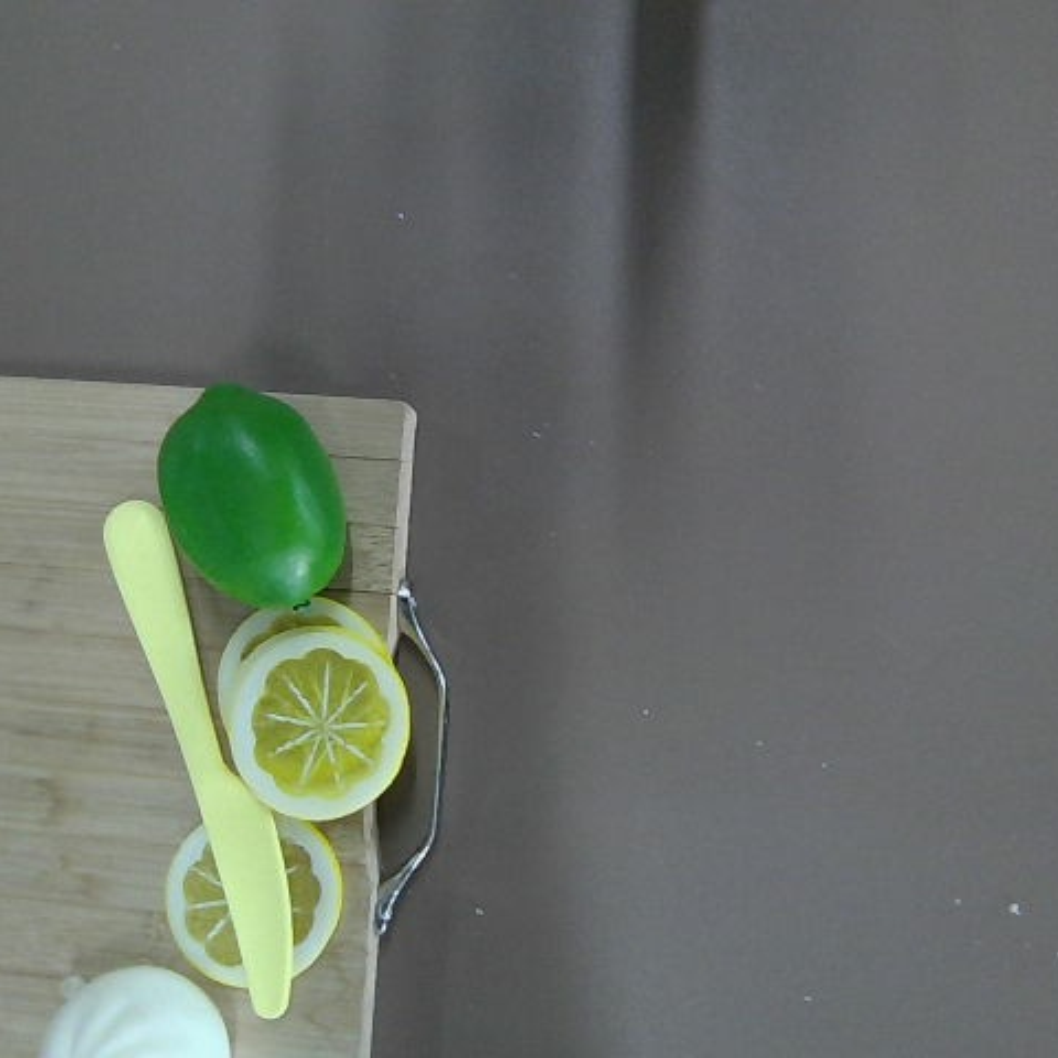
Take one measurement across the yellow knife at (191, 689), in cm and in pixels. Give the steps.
Physical span ~ 16.8 cm
Opposite edges: (131, 503), (290, 995)
Span in pixels = sqrt((290 - 131)**2 + (995 - 503)**2) = 517 px
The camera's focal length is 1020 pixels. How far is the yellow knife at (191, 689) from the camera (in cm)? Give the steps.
Distance = focal length * physical span / span in pixels = 1020 * 16.8 / 517 = 33.1 cm
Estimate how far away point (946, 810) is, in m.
0.34
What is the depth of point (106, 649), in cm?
34.4
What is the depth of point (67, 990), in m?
0.34
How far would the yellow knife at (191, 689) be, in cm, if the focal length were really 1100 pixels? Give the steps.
Distance = focal length * physical span / span in pixels = 1100 * 16.8 / 517 = 35.7 cm
